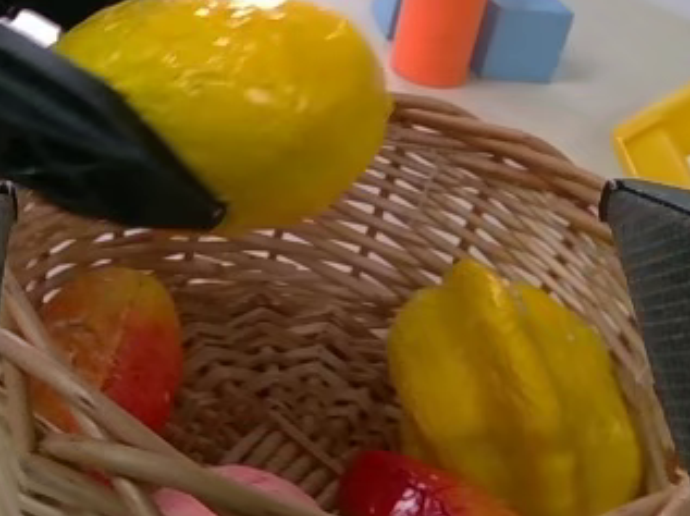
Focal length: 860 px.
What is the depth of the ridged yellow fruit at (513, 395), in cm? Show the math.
True size ≈ 7.6 cm
Opposite edges: (395, 321), (640, 475)
Size in the image = √((640 - 395)² + (475 - 321)²) = 289 px
Depth = focal length × true size / size in the image = 860 × 7.6 / 289 = 22.6 cm
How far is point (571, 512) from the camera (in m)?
0.212
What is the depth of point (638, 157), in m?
0.423
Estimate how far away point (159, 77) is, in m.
0.144
